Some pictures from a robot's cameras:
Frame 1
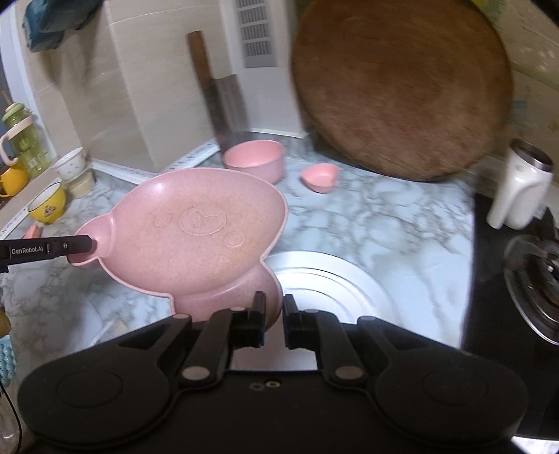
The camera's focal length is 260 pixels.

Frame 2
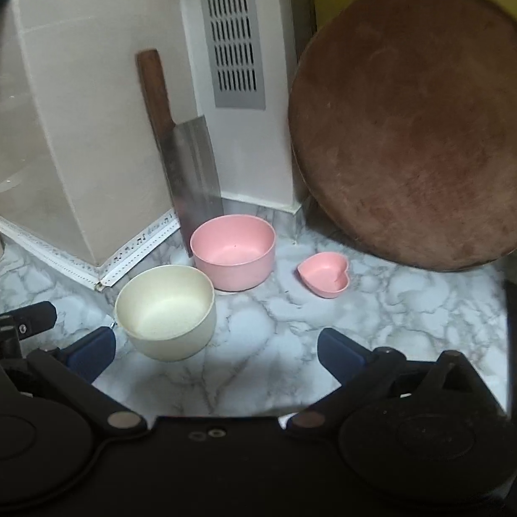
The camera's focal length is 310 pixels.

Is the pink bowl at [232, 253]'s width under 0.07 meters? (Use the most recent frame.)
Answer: No
